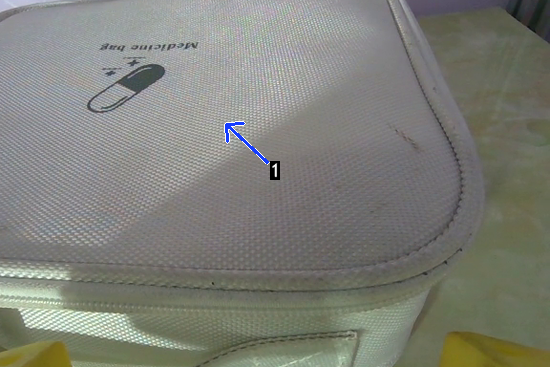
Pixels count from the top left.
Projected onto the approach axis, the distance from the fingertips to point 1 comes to 2.3 inches.
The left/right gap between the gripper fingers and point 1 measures 0.4 inches left.
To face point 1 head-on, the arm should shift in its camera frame up.
